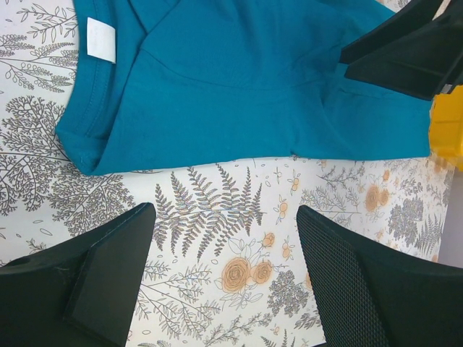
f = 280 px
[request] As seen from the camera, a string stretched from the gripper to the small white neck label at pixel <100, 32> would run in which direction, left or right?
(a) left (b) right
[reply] (a) left
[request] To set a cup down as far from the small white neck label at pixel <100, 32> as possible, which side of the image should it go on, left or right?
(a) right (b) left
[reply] (a) right
